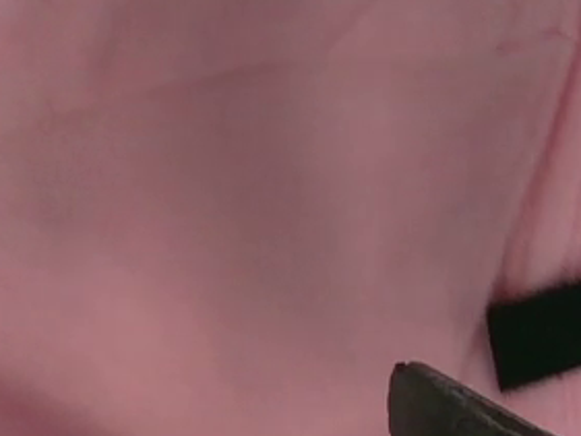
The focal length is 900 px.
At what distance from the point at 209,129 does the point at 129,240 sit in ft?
0.092

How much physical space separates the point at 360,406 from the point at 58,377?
63 millimetres

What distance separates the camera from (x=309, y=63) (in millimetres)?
157

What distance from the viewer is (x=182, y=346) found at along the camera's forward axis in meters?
0.179

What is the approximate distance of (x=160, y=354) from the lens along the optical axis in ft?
0.591

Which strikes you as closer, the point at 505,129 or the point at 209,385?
the point at 505,129

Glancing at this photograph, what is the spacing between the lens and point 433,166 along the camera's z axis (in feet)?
0.528

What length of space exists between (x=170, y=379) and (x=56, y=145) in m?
0.053

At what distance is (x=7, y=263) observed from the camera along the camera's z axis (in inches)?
6.96

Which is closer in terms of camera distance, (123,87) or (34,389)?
(123,87)

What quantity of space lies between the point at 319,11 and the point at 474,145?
0.035 m

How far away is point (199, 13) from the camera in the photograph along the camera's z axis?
15.6 cm

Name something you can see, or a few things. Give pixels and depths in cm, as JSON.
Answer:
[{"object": "small black tag", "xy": [553, 333], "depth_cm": 16.9}]

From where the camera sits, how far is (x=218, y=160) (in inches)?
6.49

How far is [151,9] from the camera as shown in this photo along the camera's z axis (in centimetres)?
15.7

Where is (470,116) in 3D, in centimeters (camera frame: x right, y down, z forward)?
(2.9, -1.7, 15.8)

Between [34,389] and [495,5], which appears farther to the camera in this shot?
[34,389]

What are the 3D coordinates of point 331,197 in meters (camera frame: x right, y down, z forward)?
(0.007, -0.004, 0.165)
